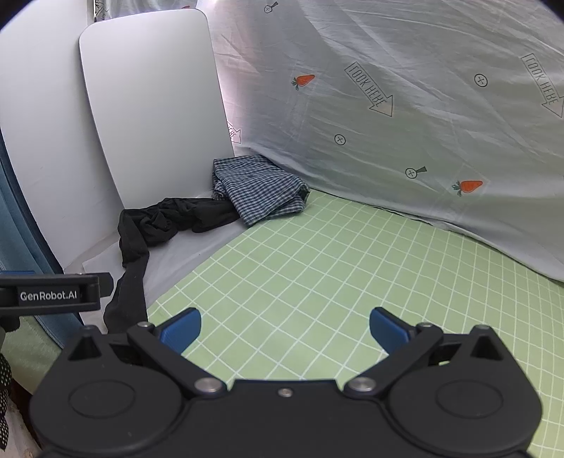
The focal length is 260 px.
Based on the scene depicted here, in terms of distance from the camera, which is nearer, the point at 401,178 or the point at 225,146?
the point at 401,178

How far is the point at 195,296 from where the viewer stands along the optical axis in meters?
0.44

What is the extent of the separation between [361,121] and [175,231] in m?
0.51

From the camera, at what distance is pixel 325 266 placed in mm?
486

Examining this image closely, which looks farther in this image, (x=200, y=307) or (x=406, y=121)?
(x=406, y=121)

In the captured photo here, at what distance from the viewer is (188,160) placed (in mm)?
672

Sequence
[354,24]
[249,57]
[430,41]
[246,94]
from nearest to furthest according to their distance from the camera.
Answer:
[430,41], [354,24], [249,57], [246,94]

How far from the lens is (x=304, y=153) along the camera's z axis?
692 mm

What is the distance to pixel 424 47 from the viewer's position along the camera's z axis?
1.207 feet

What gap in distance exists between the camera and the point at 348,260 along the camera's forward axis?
496 millimetres

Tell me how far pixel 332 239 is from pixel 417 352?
48.4 cm

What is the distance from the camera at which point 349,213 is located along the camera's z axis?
0.62 meters

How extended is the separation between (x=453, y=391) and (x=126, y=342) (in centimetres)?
9.9

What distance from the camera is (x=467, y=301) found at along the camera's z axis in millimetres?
396

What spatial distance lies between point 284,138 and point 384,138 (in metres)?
0.30

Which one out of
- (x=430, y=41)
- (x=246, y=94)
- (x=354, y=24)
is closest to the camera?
(x=430, y=41)

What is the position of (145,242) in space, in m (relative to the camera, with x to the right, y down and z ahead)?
(-0.329, -0.007, 0.546)

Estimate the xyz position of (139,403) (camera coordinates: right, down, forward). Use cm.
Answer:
(-3.3, 3.5, 4.4)

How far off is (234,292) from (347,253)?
23.0 cm

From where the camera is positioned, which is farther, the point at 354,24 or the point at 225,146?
the point at 225,146

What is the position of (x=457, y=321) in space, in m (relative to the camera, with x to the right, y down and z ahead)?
(0.286, 0.128, 0.367)

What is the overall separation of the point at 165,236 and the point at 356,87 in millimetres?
549

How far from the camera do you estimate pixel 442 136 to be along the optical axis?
0.46m
